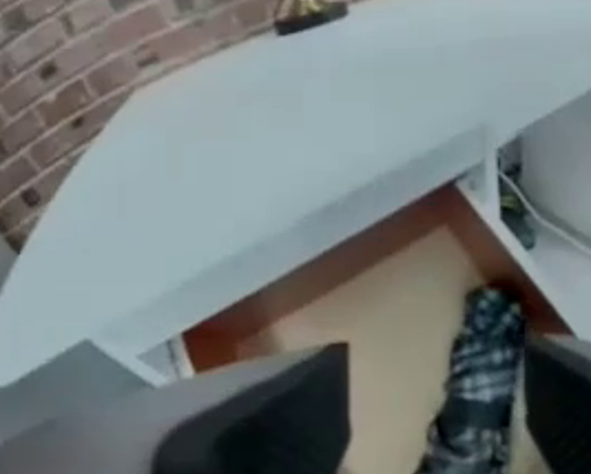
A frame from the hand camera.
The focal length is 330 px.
drawer visible = Yes
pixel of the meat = Not in view
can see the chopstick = No
true distance the surface at (370, 388) to the surface at (381, 69) = 29 cm
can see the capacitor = No
the white desk near (366, 116) depth estimate = 20 cm
